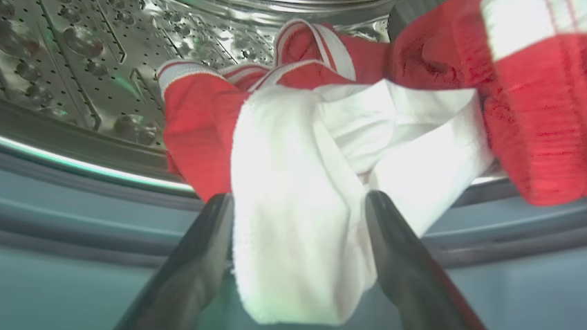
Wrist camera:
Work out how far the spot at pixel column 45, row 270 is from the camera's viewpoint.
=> 10.9 cm
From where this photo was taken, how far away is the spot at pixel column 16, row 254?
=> 10.8 cm
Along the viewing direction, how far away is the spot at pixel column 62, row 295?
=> 10.6 cm
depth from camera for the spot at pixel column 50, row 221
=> 12.0 cm
